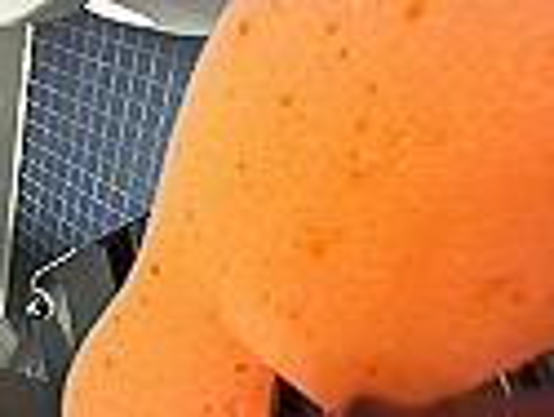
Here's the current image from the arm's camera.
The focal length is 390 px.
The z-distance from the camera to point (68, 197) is 37.9in.
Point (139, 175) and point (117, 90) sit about 7.6in from each other.
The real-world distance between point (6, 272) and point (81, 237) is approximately 15.8in.
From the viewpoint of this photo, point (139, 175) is 33.2in away.
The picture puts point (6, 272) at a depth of 44.8in.
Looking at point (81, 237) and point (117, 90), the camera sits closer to point (117, 90).
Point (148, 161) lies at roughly 32.6in from the camera.
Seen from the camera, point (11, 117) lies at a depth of 38.3in.
